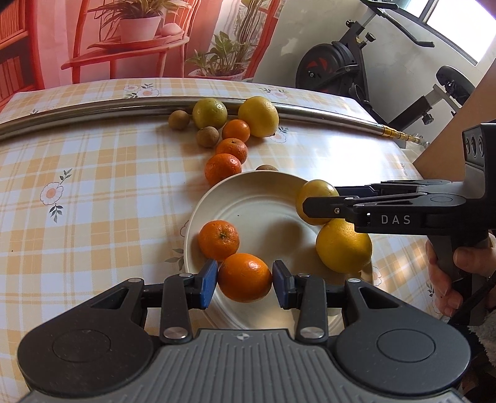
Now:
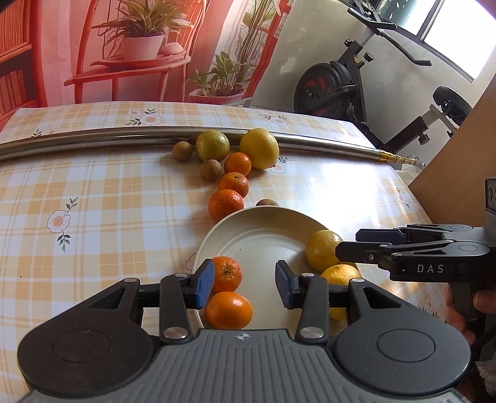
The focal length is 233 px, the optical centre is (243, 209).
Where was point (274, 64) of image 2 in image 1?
[274, 44]
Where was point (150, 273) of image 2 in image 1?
[142, 240]
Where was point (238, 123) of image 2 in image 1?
[236, 95]
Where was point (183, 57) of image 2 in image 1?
[181, 38]
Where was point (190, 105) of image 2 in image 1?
[187, 80]
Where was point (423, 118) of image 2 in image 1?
[426, 98]
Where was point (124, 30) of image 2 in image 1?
[121, 13]
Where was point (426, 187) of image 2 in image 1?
[430, 165]
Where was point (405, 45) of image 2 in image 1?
[407, 26]
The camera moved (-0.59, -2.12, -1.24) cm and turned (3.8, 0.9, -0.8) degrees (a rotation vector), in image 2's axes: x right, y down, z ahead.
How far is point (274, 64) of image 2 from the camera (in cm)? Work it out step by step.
Same point in image 1: (274, 44)
Lens distortion: too large to triangulate
Estimated depth ≈ 127.0 cm
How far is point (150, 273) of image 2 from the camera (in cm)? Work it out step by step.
Same point in image 1: (142, 240)
Lens distortion: too large to triangulate
Estimated depth ≈ 20.7 cm
